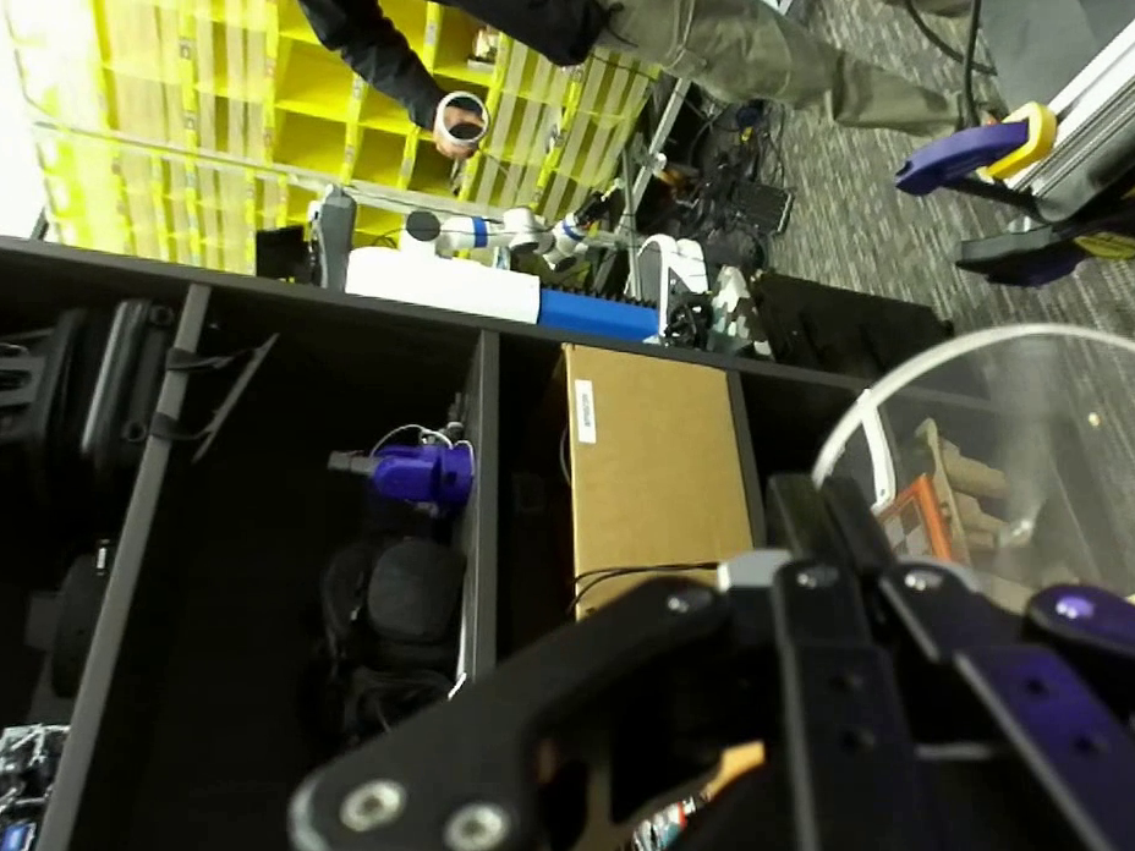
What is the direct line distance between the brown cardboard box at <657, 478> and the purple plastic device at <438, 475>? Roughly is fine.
Roughly 32 centimetres.

